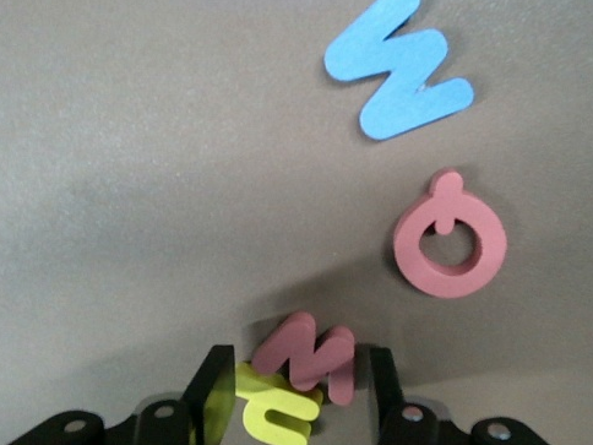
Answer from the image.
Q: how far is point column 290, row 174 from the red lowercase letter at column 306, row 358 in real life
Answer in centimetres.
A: ~6.0 cm.
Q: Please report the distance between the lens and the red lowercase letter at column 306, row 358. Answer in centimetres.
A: ~15.6 cm.
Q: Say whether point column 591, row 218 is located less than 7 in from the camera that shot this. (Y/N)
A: Y.
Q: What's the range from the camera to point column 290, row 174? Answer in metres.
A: ~0.149 m.
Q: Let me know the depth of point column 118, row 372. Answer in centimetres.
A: ~18.1 cm.
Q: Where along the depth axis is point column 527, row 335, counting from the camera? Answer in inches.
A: ~5.9 in.
